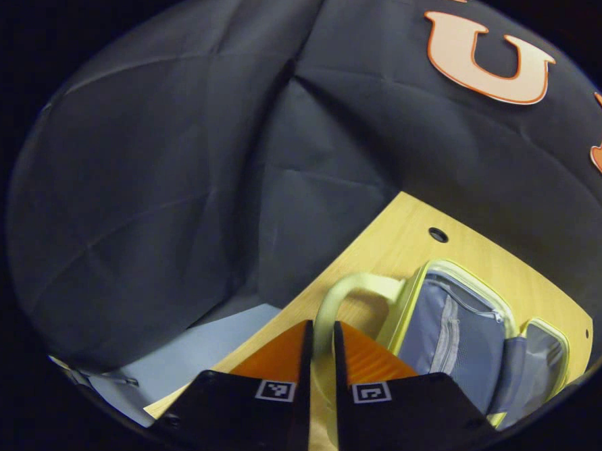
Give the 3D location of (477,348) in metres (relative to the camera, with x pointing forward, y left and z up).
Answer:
(0.167, -0.228, -0.186)

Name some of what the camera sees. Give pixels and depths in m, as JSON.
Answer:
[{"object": "suitcase", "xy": [459, 333], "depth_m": 0.189}]

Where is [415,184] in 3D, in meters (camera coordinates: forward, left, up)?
(0.528, -0.314, 0.133)

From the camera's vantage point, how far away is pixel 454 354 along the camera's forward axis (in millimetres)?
164

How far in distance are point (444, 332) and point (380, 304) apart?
0.098 metres

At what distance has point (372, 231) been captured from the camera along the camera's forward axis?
1.242 feet

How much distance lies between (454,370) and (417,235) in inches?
12.30

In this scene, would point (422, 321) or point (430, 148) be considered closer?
point (422, 321)

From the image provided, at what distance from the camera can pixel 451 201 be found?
481mm

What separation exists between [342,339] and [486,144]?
0.544 metres

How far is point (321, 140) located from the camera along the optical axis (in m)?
0.561

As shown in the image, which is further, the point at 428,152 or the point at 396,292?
the point at 428,152

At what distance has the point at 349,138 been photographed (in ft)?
1.795

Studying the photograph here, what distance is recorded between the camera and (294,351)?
0.329 feet

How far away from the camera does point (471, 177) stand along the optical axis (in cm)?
40.4

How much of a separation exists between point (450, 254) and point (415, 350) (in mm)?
287

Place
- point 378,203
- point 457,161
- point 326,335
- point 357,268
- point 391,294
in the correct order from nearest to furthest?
point 326,335, point 391,294, point 357,268, point 457,161, point 378,203

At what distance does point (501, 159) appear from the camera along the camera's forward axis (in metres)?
0.318
